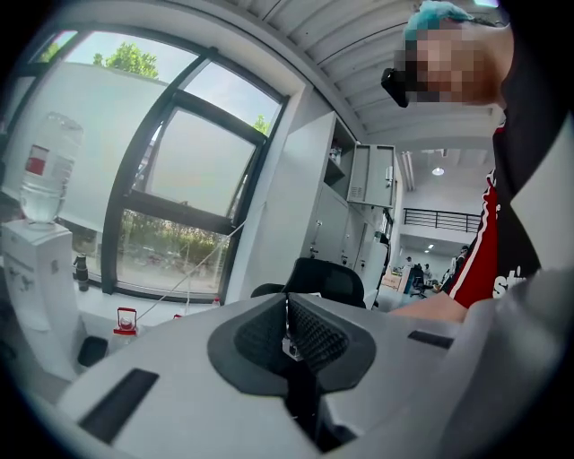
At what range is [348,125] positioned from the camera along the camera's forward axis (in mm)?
1518

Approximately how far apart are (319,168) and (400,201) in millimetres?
6558

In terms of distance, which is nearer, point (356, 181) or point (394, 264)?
point (356, 181)

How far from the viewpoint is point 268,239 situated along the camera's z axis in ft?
2.468

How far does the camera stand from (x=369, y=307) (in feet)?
4.180

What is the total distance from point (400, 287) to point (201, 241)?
5.646 meters

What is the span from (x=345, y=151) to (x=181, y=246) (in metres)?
1.431

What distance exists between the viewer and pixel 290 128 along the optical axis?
972 millimetres

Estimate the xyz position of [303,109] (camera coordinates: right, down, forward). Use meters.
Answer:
(0.145, -1.092, 1.037)

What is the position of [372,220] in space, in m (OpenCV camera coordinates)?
(0.755, -0.050, 1.101)

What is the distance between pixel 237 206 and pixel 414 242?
680.2 cm

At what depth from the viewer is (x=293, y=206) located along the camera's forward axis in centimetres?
65.7

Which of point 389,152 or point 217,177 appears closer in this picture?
point 389,152

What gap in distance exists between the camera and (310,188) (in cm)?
59.9

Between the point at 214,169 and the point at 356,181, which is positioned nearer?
the point at 356,181

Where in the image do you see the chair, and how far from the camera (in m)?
(328,279), 0.518 m

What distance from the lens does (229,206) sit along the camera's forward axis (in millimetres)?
1159

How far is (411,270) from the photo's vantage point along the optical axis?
11.707 ft
